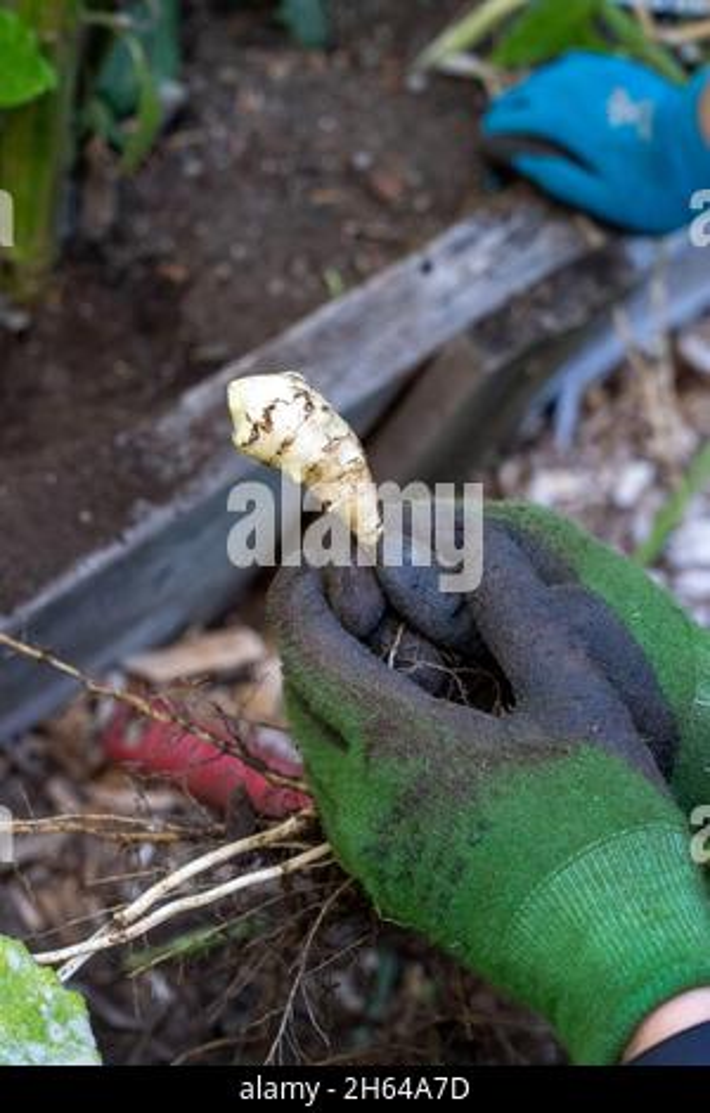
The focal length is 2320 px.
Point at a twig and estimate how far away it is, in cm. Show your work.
Location: (178, 910)
Edge pixels: (41, 964), (330, 848)
Size in pixels = sqrt((330 - 41)**2 + (964 - 848)**2) = 311 px
Actual size ~ 10.9 cm
Depth = focal length * actual size / size in pixels = 2320 * 10.9 / 311 = 81.3 cm
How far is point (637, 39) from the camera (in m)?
1.229
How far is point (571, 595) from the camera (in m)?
0.783
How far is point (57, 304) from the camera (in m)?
1.148
